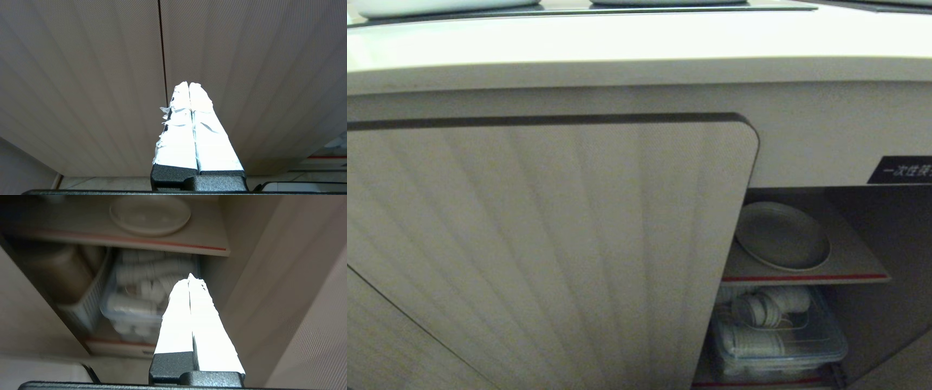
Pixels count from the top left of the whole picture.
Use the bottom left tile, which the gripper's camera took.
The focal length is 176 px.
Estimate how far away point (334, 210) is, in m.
0.15
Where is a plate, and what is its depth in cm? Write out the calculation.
Location: (150, 213)
Opposite edges: (111, 215), (190, 215)
Size in pixels = 190 − 111 = 79 px
Actual size ≈ 19.5 cm
Depth = focal length × actual size / size in pixels = 176 × 19.5 / 79 = 43.4 cm
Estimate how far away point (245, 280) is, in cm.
30.4
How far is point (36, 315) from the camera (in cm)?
42.2
